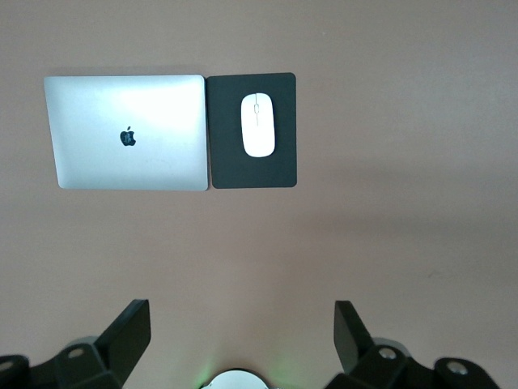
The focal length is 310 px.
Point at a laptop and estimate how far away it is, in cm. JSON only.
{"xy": [126, 131], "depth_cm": 58.9}
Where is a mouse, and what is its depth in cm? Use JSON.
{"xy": [257, 129], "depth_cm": 57.3}
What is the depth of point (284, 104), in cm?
57.2
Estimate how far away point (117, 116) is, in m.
0.584
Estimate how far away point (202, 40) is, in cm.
55.4
